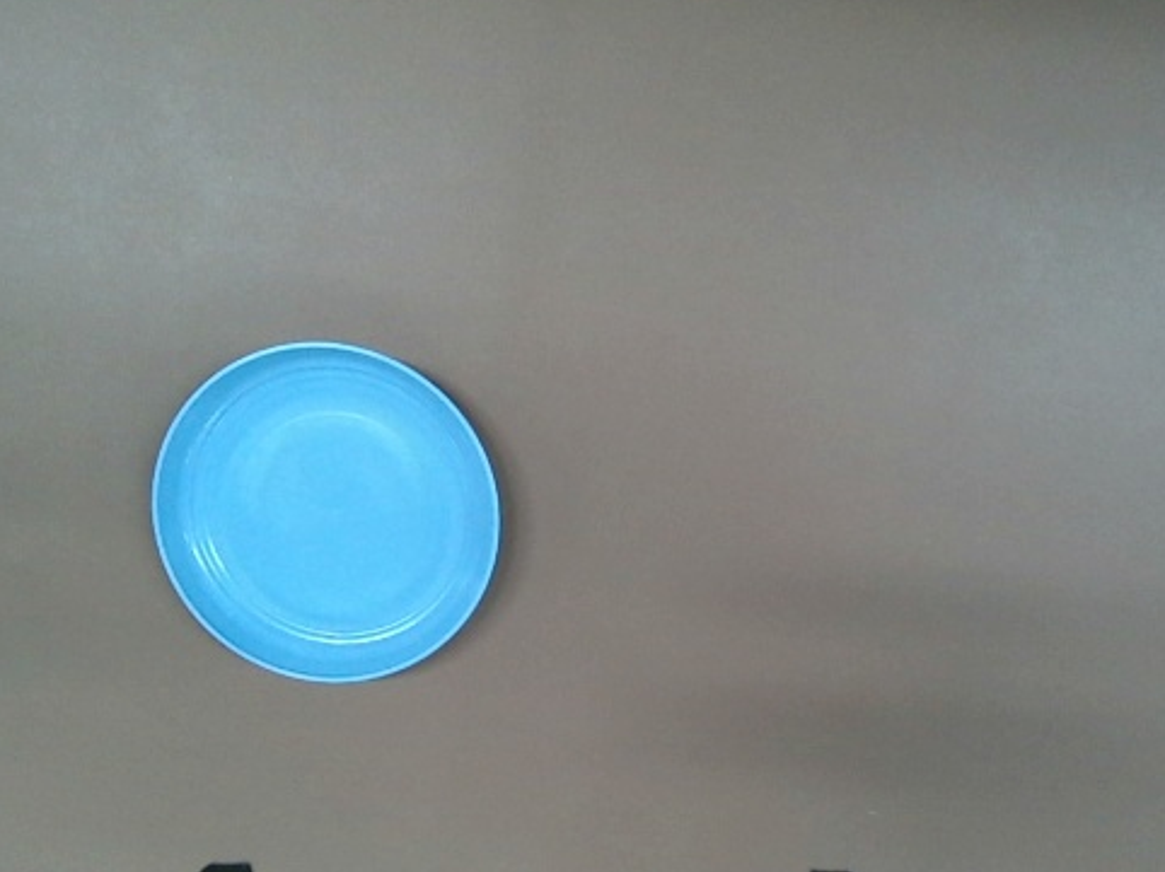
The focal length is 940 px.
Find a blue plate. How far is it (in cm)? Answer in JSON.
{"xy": [322, 481], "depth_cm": 54.9}
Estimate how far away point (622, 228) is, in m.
0.53
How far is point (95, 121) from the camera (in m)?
0.51
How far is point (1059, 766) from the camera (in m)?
0.60
